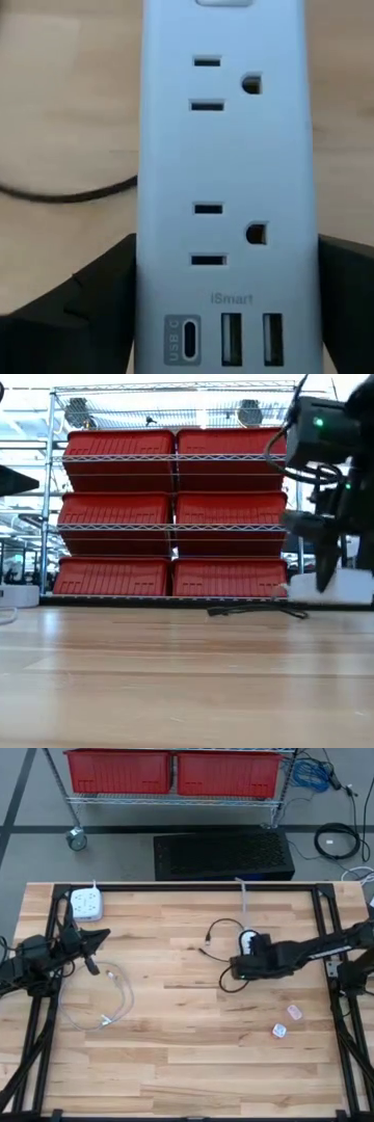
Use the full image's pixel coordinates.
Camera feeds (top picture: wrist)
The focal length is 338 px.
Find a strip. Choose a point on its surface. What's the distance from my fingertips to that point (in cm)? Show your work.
Where the fingertips would meet: pixel (213, 246), depth ~ 10.9 cm
Strip: pixel (227, 178), depth ~ 8.4 cm
Forward = object depth - fingertip depth = 8.4 - 10.9 = -2.5 cm
Right of the fingertips ~ 0.1 cm
Down from the fingertips ~ -2.1 cm
Distance = sqrt(forward**2 + right**2 + down**2) = sqrt((-2.5)**2 + 0.1**2 + (-2.1)**2) = 3.3 cm
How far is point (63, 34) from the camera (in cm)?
16.3
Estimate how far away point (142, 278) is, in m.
0.080
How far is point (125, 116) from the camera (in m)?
0.155
